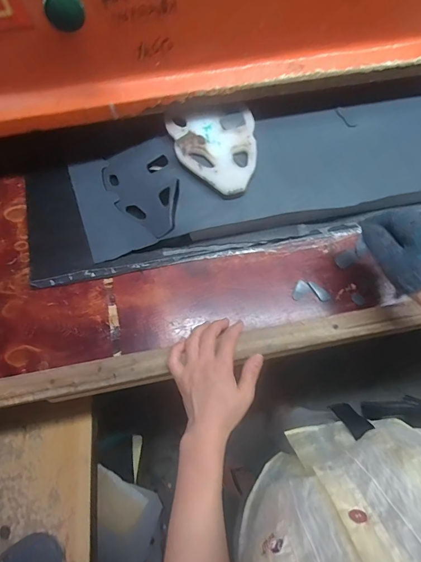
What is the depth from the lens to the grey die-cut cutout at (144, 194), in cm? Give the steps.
Opposite edges: (157, 137), (157, 239)
True size across the line of sight ~ 14.7 cm
Size in pixels = 239 - 137 = 102 px
Focal length ~ 350 px
Depth = focal length * true size / size in pixels = 350 * 14.7 / 102 = 50.4 cm
